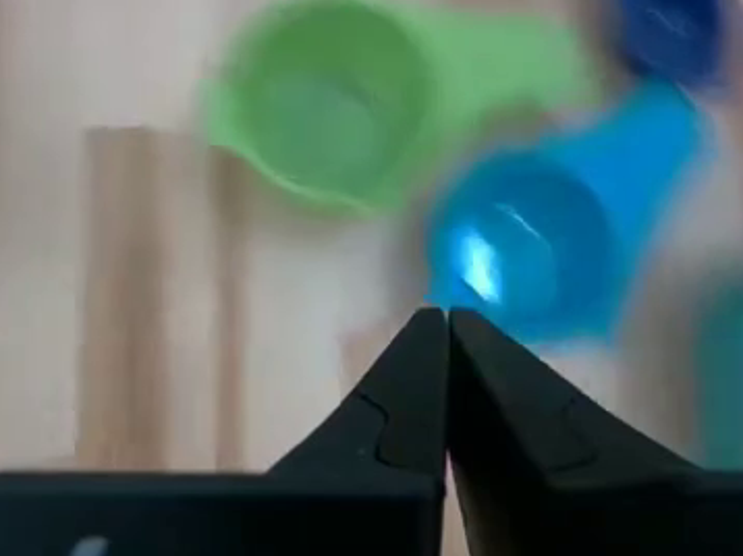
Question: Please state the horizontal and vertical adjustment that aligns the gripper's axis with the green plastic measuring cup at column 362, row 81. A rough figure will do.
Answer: Left 0.02 metres, up 0.02 metres

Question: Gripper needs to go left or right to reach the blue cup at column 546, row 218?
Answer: Right

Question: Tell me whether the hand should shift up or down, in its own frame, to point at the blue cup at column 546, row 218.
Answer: Down

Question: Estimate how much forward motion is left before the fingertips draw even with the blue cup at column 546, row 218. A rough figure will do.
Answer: 0.13 metres

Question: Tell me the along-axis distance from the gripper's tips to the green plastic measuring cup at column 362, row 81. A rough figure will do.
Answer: 0.16 metres

